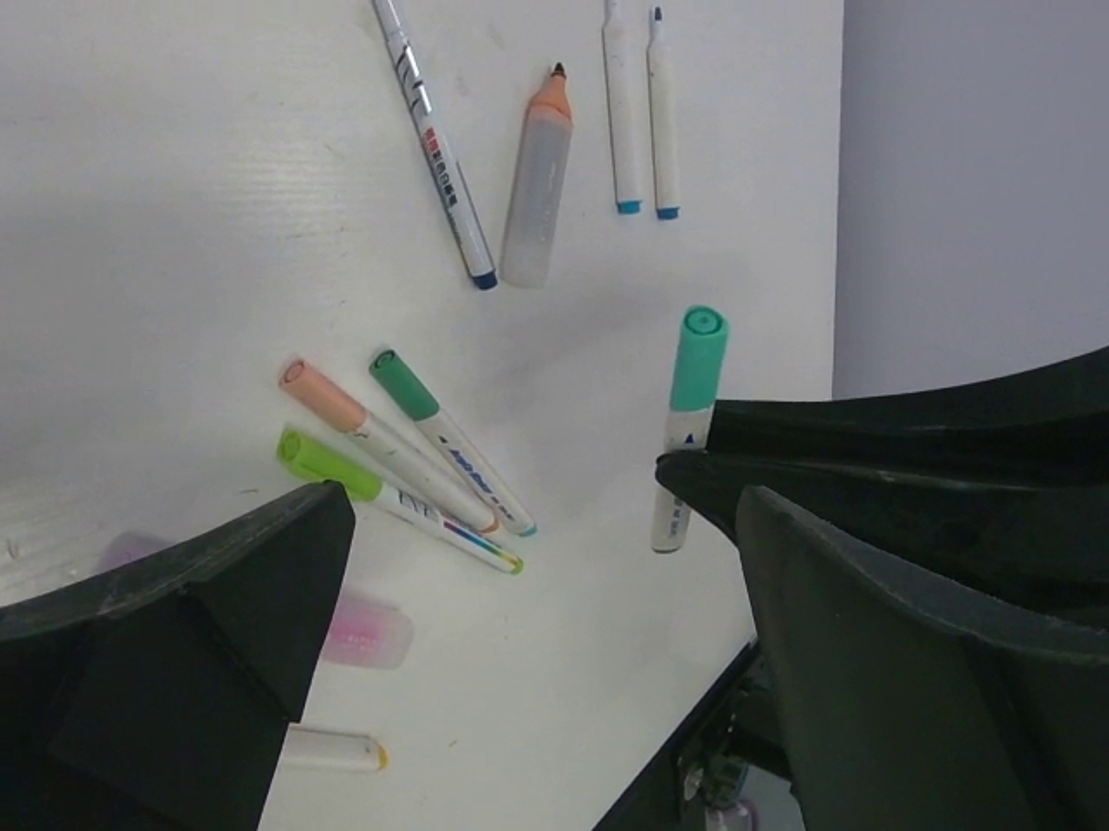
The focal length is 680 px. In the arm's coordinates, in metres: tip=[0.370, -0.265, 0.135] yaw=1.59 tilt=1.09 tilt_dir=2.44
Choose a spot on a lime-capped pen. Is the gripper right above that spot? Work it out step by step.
Lime-capped pen: pixel (309, 459)
Going straight down, the gripper lands at: (260, 432)
Offset right in the image ~ 0.013 m
Offset up in the image ~ -0.010 m
Image right, in the arm's axes = (cos(yaw), sin(yaw)) = (cos(1.59), sin(1.59)) = (-0.019, 1.000)
Image up, in the arm's axes = (-sin(yaw), cos(yaw)) = (-1.000, -0.019)
Move = offset right * image right + offset up * image up = 0.013 * (-0.019, 1.000) + (-0.010) * (-1.000, -0.019) = (0.010, 0.013) m
New position = tip + move = (0.370, -0.265) + (0.010, 0.013) = (0.380, -0.252) m
Length of the move = sqrt(0.010**2 + 0.013**2) = 0.016 m
Lined up (within 0.02 m)? 0.016 < 0.02, so yes
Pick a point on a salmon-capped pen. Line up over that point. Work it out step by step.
Salmon-capped pen: pixel (548, 125)
Going straight down, the gripper lands at: (260, 432)
Offset right in the image ~ 0.133 m
Offset up in the image ~ 0.122 m
Image right, in the arm's axes = (cos(yaw), sin(yaw)) = (cos(1.59), sin(1.59)) = (-0.019, 1.000)
Image up, in the arm's axes = (-sin(yaw), cos(yaw)) = (-1.000, -0.019)
Move = offset right * image right + offset up * image up = 0.133 * (-0.019, 1.000) + 0.122 * (-1.000, -0.019) = (-0.125, 0.131) m
New position = tip + move = (0.370, -0.265) + (-0.125, 0.131) = (0.245, -0.134) m
Length of the move = sqrt((-0.125)**2 + 0.131**2) = 0.181 m
Lined up to begin with (within 0.02 m)? 0.181 >= 0.02, so no
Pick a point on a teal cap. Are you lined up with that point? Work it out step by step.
Teal cap: pixel (702, 341)
Going straight down, the gripper lands at: (260, 432)
Offset right in the image ~ 0.043 m
Offset up in the image ~ 0.032 m
Image right, in the arm's axes = (cos(yaw), sin(yaw)) = (cos(1.59), sin(1.59)) = (-0.019, 1.000)
Image up, in the arm's axes = (-sin(yaw), cos(yaw)) = (-1.000, -0.019)
Move = offset right * image right + offset up * image up = 0.043 * (-0.019, 1.000) + 0.032 * (-1.000, -0.019) = (-0.033, 0.042) m
New position = tip + move = (0.370, -0.265) + (-0.033, 0.042) = (0.337, -0.223) m
Length of the move = sqrt((-0.033)**2 + 0.042**2) = 0.053 m
Lined up (within 0.02 m)? 0.053 >= 0.02, so no
